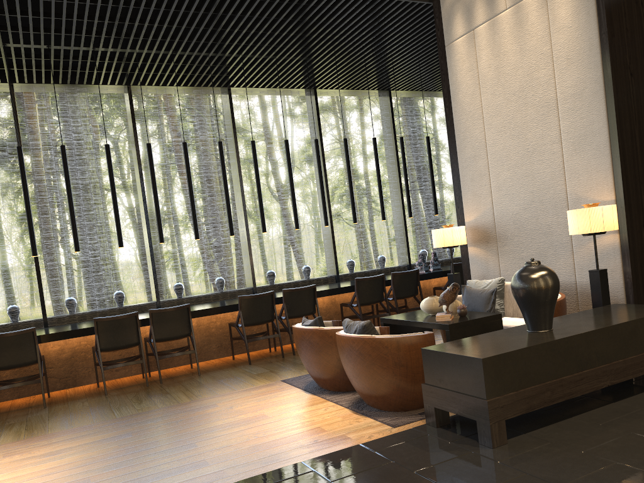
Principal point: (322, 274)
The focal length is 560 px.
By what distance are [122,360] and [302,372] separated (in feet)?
7.12

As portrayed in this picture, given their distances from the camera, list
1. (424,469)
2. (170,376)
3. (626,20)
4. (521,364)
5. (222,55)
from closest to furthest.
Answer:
(424,469) → (521,364) → (626,20) → (170,376) → (222,55)

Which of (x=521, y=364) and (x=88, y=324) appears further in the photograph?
(x=88, y=324)

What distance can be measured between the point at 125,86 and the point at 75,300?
3.14 meters

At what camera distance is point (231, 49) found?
7.74 m

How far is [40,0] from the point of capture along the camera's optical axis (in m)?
5.30

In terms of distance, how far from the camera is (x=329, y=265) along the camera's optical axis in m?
9.47

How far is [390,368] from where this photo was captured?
155 inches

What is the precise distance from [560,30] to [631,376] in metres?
3.16

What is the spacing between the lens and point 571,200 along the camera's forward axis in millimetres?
5147

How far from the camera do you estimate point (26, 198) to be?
6.37 m

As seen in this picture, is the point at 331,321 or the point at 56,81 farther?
the point at 56,81

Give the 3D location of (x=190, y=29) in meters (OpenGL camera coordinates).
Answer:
(-1.50, 2.80, -6.38)

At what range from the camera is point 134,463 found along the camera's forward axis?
3.67 metres

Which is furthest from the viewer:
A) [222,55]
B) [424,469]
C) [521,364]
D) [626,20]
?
[222,55]

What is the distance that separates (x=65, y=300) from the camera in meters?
7.65

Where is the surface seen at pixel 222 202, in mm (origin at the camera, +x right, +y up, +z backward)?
(-1541, 1115, -8661)

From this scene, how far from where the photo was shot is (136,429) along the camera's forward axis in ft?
14.7

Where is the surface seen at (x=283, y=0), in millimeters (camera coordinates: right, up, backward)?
(-409, 2944, -5991)

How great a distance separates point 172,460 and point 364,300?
4208mm

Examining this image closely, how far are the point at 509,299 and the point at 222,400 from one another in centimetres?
297

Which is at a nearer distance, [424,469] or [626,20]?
[424,469]

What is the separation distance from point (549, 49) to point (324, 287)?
4.24 metres
